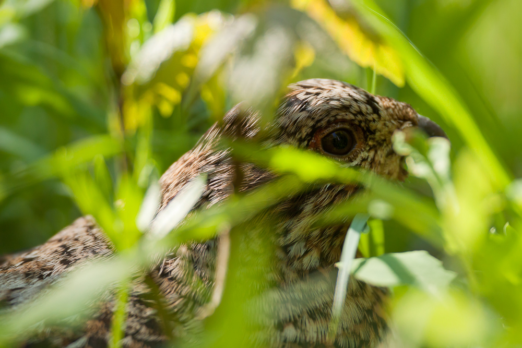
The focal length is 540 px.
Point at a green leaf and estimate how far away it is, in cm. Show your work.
Location: (404, 271)
Endpoints: (352, 267), (455, 274)
Apparent size = sqrt((455 - 352)^2 + (274 - 267)^2) = 103 px
Physical size ≈ 3.6 cm
Depth = focal length * physical size / apparent size = 540 * 3.6 / 103 = 18.9 cm
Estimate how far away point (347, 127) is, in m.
0.255
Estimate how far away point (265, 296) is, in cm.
23.1
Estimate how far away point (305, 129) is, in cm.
25.1
